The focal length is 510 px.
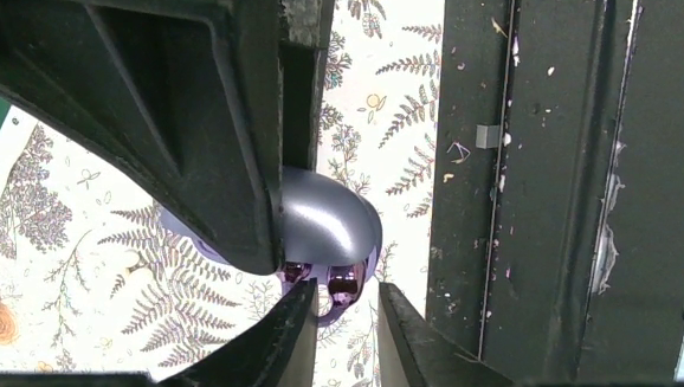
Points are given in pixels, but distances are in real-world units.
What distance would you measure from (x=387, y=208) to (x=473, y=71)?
0.314 ft

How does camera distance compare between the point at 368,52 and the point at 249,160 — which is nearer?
the point at 249,160

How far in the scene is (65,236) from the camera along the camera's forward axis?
0.366m

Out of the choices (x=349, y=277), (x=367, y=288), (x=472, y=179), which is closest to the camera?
(x=349, y=277)

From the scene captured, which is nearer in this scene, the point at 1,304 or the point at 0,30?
the point at 0,30

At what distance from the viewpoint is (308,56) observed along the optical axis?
0.128 m

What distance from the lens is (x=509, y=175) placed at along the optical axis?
0.300 m

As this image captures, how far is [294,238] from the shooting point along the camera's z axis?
0.433ft

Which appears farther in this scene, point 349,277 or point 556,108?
point 556,108

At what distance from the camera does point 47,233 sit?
368 mm

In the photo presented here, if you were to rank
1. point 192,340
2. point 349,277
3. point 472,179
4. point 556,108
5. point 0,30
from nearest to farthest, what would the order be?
point 0,30, point 349,277, point 556,108, point 472,179, point 192,340

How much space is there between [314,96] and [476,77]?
18.7 cm

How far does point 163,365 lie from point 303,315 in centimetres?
31.6

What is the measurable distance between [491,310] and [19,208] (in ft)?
1.107

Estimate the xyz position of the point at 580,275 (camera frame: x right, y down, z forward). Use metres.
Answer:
(0.147, 0.050, 0.307)

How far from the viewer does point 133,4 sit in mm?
77

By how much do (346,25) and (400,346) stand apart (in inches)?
9.40

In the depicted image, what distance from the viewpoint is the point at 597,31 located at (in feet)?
0.897

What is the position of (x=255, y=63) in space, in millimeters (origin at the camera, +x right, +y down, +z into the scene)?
(-15, -22, 88)

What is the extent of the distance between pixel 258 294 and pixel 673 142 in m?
0.271

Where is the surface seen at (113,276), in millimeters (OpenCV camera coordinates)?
(-166, 60, 368)

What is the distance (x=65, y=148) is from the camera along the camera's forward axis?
1.142 feet

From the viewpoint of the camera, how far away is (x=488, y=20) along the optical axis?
0.942 ft
